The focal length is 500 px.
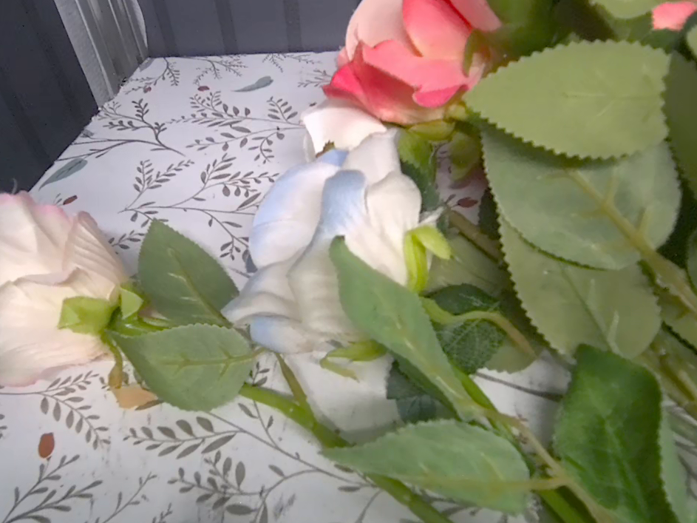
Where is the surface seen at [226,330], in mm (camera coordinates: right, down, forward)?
(-45, 24, 176)

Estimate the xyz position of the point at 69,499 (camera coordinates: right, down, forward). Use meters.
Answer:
(-0.094, 0.075, 0.149)

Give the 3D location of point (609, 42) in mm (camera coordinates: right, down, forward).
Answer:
(66, -52, 148)

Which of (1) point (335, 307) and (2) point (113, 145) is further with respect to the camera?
(2) point (113, 145)

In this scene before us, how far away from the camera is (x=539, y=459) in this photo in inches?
6.19

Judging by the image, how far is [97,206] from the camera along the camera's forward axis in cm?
26.4

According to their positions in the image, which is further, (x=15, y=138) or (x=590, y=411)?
(x=15, y=138)

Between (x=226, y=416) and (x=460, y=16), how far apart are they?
162mm

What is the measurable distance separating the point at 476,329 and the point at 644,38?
3.47 inches

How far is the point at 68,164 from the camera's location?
29.7 centimetres

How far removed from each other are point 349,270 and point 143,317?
0.085m

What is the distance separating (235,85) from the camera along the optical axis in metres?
0.350

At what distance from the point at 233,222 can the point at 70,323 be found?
4.10 inches

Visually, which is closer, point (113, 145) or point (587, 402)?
point (587, 402)

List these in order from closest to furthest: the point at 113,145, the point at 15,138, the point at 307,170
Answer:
1. the point at 307,170
2. the point at 113,145
3. the point at 15,138

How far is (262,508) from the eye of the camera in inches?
5.80

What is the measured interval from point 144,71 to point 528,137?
0.321 metres

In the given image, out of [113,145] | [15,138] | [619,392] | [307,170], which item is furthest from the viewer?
[15,138]

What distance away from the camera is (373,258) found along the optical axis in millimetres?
164

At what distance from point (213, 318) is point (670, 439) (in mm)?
145

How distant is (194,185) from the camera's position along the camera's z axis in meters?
0.273

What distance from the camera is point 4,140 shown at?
33.1 centimetres

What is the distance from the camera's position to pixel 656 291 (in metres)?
0.155
